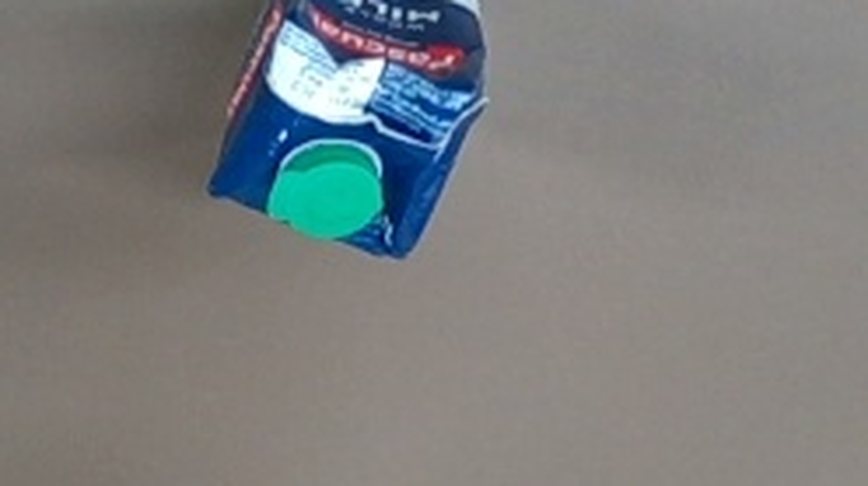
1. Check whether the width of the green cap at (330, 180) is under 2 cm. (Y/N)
N.
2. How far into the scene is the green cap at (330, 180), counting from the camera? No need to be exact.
Approximately 41 cm.
